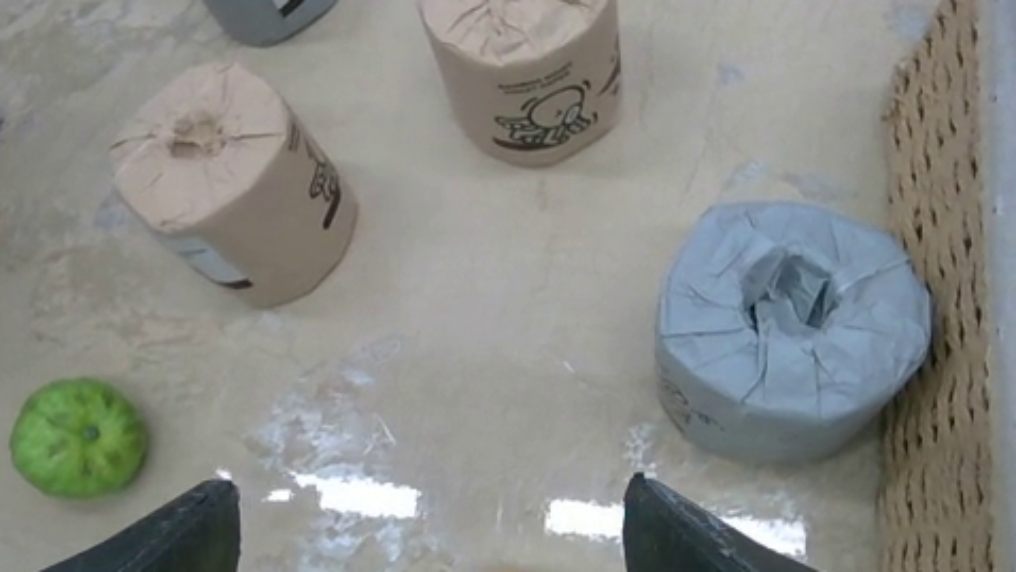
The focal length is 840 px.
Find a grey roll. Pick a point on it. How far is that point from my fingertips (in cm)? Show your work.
Where the fingertips would meet: at (427, 496), depth ≈ 14.9 cm
Grey roll: at (791, 330), depth ≈ 35.3 cm
Ahead = object depth − fingertip depth = 35.3 − 14.9 = 20.4 cm
Right of the fingertips ≈ 15.2 cm
Down from the fingertips ≈ -4.5 cm
Straight-line distance = √(ahead² + right² + down²) = √(20.4² + 15.2² + (-4.5)²) = 25.8 cm
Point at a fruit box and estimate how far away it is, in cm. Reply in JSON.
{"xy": [940, 426], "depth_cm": 35.9}
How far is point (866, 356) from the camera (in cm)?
34.0
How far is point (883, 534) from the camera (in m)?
0.41
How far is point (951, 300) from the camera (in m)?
0.36
